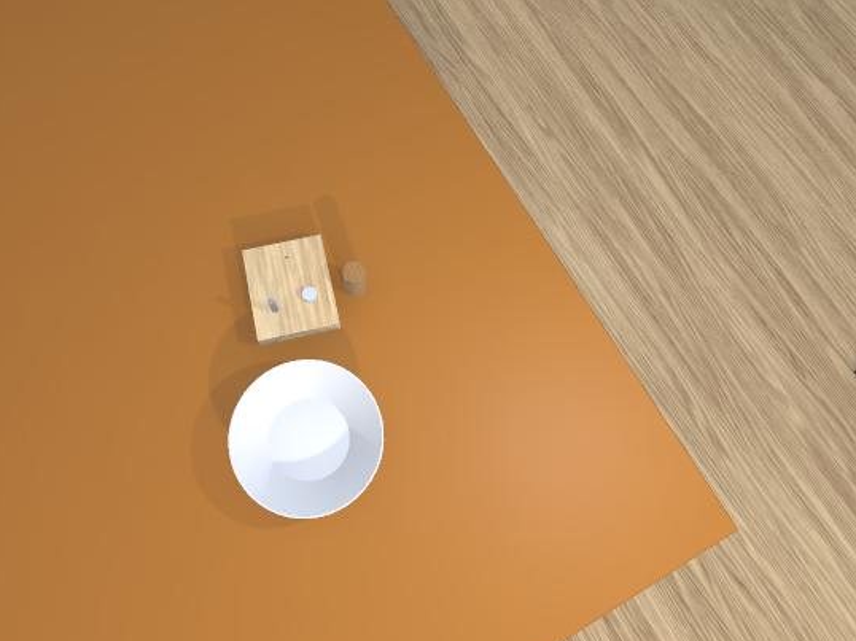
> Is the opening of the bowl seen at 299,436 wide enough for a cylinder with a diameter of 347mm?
No.
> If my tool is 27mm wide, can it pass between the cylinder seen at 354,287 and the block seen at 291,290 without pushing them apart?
No.
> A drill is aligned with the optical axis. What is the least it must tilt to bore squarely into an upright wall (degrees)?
75
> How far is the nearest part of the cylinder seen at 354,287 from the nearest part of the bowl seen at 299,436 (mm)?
90
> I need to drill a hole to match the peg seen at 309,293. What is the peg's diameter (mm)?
16
